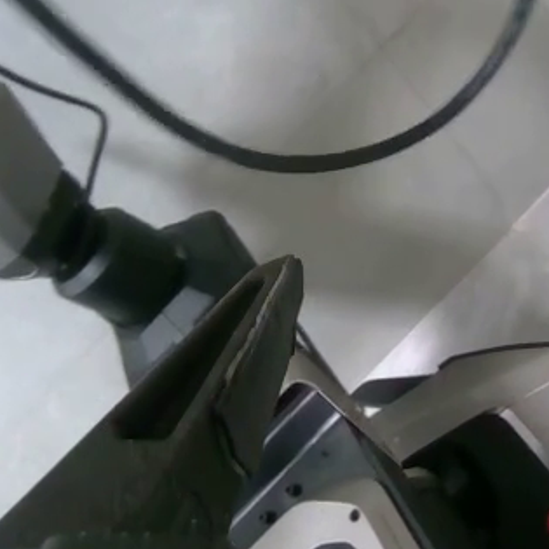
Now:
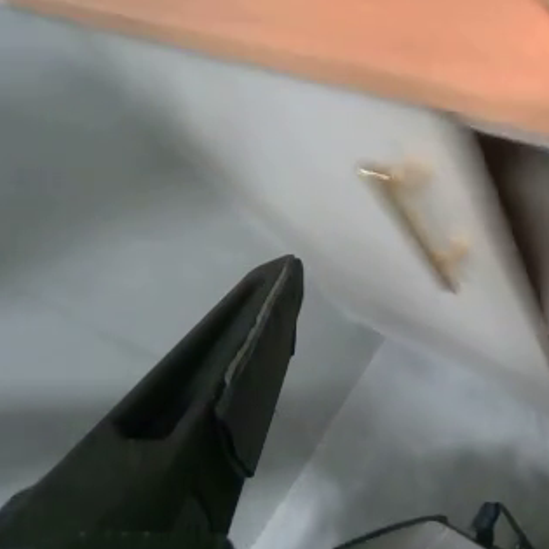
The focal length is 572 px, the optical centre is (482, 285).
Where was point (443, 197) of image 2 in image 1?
out of view
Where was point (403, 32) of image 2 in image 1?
out of view
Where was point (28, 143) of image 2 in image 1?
out of view
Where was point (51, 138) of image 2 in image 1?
out of view
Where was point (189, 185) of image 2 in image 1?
out of view
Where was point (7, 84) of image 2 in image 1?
out of view
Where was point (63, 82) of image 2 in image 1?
out of view
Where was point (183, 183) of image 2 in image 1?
out of view
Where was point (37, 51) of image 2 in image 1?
out of view
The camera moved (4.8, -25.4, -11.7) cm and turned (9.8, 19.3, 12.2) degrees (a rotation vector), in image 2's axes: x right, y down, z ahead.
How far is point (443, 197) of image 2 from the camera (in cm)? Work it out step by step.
Same point in image 1: out of view, so can't triangulate
Depth ≈ 35.6 cm
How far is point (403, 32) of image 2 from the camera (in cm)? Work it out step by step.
Same point in image 1: out of view, so can't triangulate
Depth ≈ 30.7 cm
